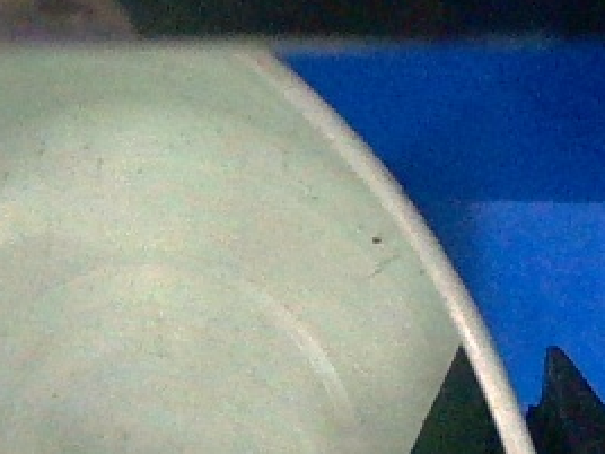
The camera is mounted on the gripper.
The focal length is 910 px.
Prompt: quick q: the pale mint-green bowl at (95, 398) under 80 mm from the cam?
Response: no

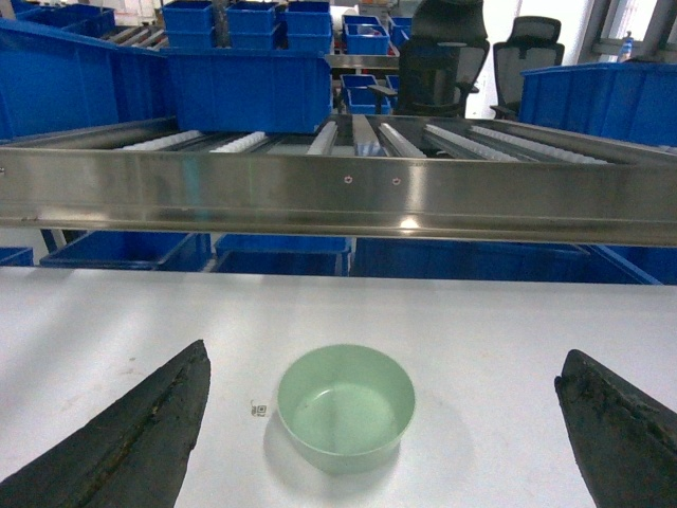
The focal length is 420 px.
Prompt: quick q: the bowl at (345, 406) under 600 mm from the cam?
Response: yes

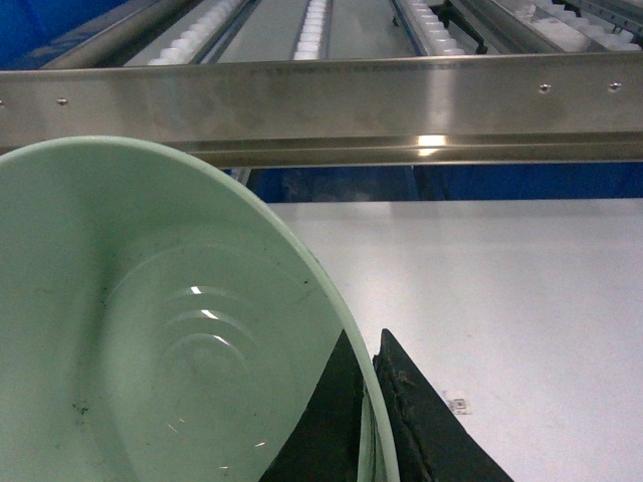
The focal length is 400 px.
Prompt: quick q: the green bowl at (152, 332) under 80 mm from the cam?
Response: no

